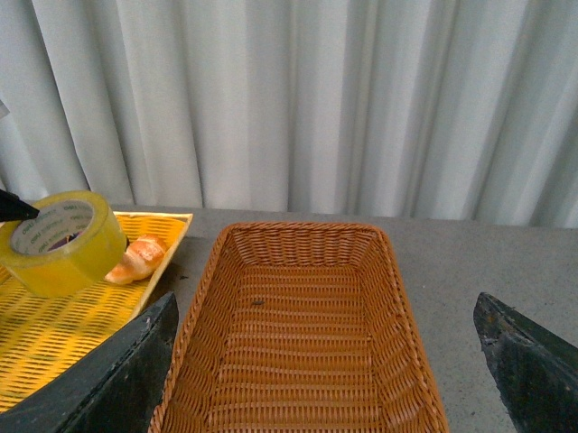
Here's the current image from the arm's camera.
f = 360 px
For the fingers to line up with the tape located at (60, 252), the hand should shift 209 mm to the left.
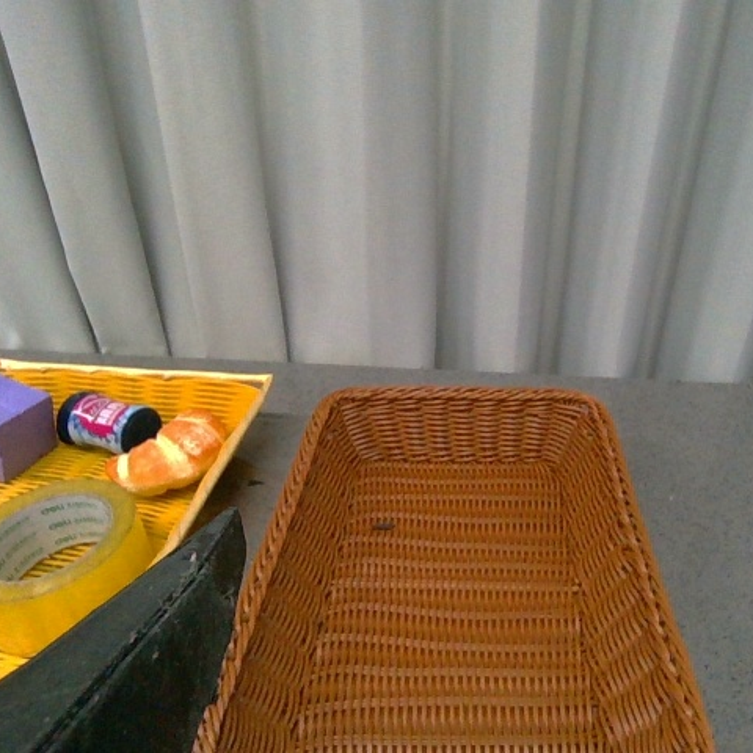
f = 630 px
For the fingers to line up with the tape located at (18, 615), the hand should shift 255 mm to the left.
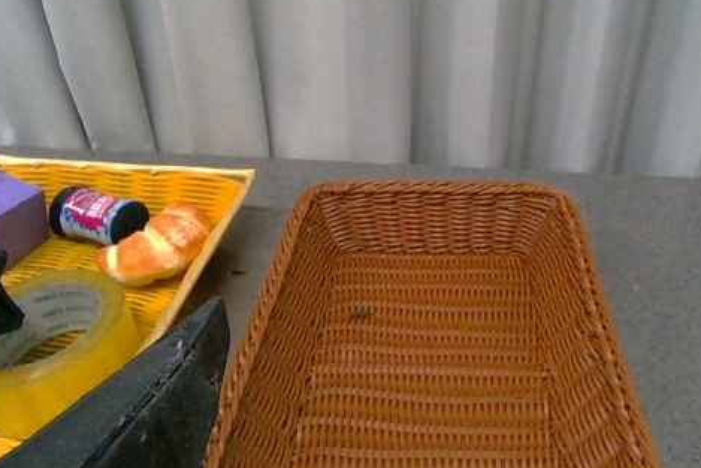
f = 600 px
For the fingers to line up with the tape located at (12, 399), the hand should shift 255 mm to the left.
